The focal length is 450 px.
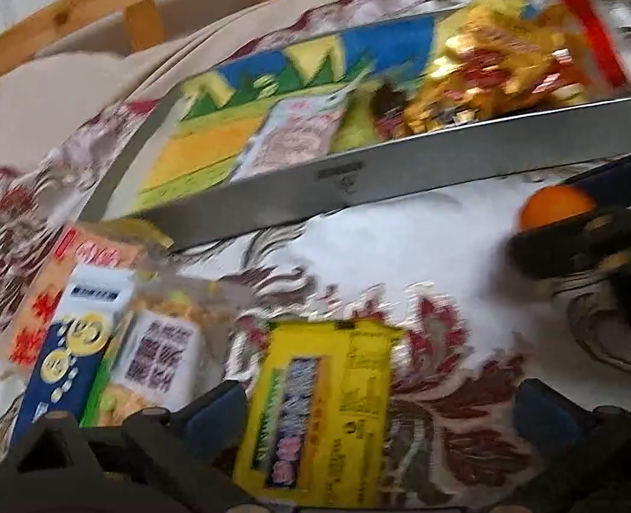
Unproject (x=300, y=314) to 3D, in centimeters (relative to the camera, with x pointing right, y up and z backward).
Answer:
(-0.6, -2.4, -19.1)

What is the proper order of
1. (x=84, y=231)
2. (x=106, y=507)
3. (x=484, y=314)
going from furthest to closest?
(x=84, y=231) → (x=484, y=314) → (x=106, y=507)

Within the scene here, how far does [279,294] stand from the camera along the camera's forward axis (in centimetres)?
19.9

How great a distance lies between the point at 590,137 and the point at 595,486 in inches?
7.64

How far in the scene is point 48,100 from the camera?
17.49 inches

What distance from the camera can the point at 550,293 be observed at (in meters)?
0.171

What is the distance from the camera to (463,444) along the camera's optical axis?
0.443ft

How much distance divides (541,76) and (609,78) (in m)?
0.041

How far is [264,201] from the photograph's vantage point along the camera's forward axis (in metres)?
0.237

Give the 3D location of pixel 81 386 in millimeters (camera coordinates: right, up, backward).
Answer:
(-100, -52, -165)

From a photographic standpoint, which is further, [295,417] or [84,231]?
[84,231]

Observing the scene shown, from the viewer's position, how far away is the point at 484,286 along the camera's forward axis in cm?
18.3

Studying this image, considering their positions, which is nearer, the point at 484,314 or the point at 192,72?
the point at 484,314

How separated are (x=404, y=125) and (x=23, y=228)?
332 millimetres

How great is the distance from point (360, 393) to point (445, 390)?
0.106 feet

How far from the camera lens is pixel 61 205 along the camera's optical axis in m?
0.370

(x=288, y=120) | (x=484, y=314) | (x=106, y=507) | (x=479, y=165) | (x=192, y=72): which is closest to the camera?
(x=106, y=507)

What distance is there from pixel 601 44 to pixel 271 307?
224 mm

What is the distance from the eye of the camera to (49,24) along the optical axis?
1.540ft

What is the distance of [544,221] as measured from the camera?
0.469ft

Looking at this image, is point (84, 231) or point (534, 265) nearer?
point (534, 265)

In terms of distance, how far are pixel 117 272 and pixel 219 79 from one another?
0.292 m

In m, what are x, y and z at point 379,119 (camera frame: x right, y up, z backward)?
(0.041, 0.092, -0.289)
